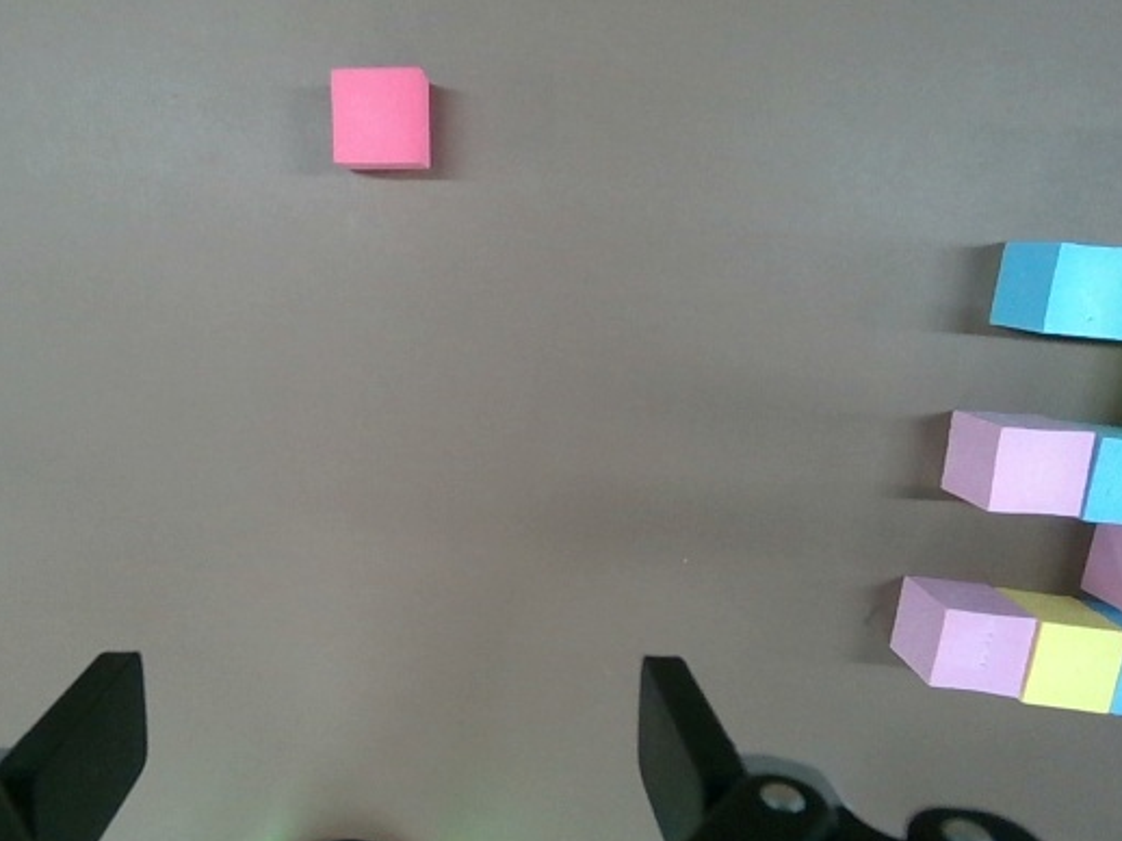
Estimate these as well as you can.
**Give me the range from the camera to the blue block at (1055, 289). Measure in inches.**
The depth is 21.2 inches.

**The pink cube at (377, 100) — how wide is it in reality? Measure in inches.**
Somewhere near 2.4 inches.

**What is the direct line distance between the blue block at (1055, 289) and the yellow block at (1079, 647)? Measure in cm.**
Close to 25.2 centimeters.

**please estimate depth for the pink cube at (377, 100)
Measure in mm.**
Roughly 543 millimeters from the viewpoint.

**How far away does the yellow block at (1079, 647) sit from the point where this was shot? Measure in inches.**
About 22.8 inches.

